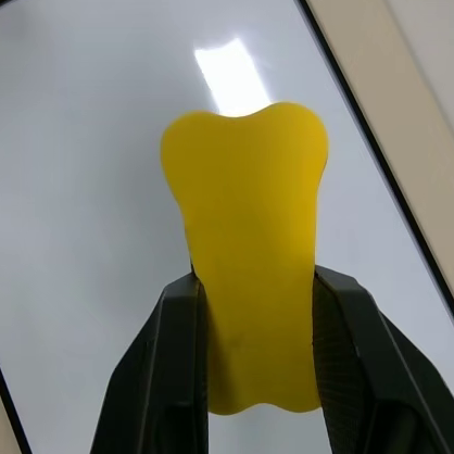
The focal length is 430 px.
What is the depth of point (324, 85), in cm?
20.3
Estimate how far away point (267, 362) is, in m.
0.09
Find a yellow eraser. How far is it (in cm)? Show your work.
Pixel: (246, 202)
Endpoints: (243, 116), (251, 405)
Apparent size = √((251 − 243)² + (405 − 116)²) = 289 px
True size ≈ 6.4 cm
Depth = focal length × true size ÷ apparent size = 430 × 6.4 ÷ 289 = 9.5 cm
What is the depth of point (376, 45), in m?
0.20
